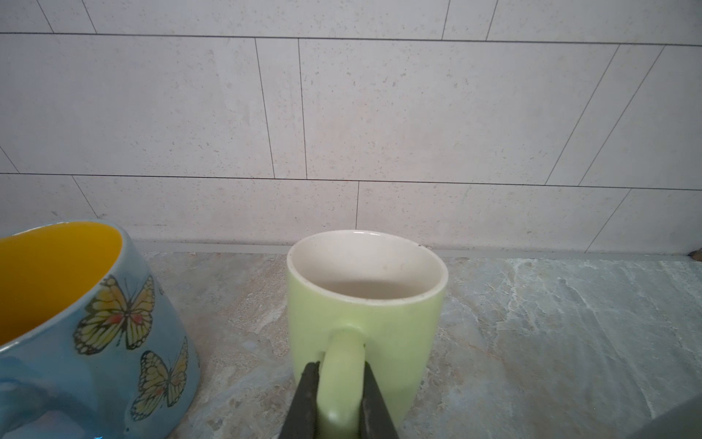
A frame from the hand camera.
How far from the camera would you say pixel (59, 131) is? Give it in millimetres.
258
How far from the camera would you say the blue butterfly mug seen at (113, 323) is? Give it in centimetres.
10.9
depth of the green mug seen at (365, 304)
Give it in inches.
3.6
